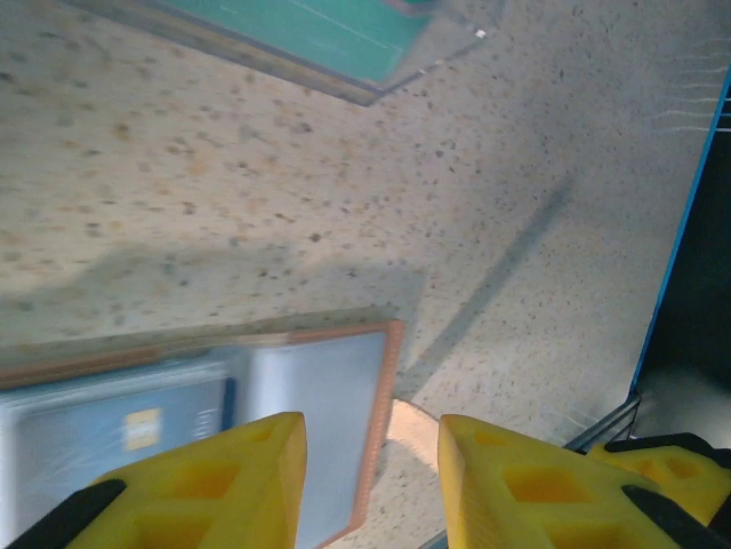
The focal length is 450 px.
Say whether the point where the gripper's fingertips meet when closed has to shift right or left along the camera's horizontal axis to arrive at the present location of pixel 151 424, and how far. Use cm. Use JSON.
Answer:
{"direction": "left", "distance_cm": 5.8}

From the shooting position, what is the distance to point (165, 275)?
123 mm

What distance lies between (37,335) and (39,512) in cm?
4.2

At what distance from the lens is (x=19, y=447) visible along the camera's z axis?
0.099 meters

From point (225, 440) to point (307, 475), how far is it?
0.104m

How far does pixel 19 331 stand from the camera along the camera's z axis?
4.07 inches

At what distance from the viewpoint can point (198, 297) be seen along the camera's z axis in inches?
5.19

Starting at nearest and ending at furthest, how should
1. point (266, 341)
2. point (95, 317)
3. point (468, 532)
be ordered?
point (468, 532) < point (95, 317) < point (266, 341)

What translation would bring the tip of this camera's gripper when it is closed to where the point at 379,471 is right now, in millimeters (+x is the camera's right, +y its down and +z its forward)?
(6, 64, 128)

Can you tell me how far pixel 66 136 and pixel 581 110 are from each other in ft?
0.903

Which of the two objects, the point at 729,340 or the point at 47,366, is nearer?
the point at 47,366

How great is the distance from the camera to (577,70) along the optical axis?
25.6 centimetres

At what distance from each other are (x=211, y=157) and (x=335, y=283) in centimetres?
6.5

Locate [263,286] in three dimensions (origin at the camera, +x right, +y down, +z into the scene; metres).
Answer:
(-0.034, 0.004, 0.147)

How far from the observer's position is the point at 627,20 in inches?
11.25

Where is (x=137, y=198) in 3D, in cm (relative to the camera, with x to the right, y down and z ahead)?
(-5.9, -1.9, 11.4)

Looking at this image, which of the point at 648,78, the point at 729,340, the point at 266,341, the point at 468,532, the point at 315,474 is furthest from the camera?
the point at 729,340

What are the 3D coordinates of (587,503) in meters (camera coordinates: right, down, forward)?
(0.030, 0.031, 0.058)

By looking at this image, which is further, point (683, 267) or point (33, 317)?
point (683, 267)

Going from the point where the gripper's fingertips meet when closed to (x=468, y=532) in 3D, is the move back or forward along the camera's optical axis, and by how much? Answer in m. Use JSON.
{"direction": "back", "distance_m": 0.027}

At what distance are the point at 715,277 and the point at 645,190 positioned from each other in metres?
0.258

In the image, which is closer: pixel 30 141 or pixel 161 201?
pixel 30 141

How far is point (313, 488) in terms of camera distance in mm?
172

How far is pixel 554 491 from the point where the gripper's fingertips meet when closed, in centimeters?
3.7

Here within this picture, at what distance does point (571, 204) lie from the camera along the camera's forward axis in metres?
0.298

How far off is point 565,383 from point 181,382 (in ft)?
1.163

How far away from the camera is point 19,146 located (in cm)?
9.5
